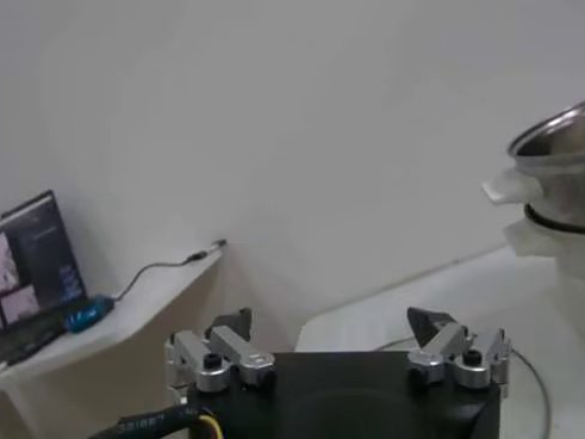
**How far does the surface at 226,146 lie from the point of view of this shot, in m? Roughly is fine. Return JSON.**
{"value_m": 0.76}

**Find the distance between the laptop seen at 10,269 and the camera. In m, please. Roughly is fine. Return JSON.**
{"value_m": 0.87}

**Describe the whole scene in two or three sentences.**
A black and silver gripper with two jaws reaches in from the bottom of the view, facing a plain pale wall. On the left, a laptop sits on a white surface with a blue object and a dark cable beside it. On the right, a shiny metal container with white parts at its side is partly in view near another white surface.

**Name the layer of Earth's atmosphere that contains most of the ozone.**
The stratosphere

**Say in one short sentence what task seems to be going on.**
The gripper is empty and nothing is clearly being handled, so the task can't be told from this view.

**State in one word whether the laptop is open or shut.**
Open

